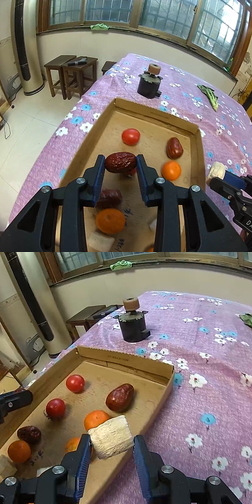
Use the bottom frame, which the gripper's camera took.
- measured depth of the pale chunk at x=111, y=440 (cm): 11.3
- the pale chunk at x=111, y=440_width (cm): 3.0
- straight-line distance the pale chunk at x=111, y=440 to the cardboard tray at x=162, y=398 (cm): 9.9
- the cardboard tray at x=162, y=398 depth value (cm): 18.5
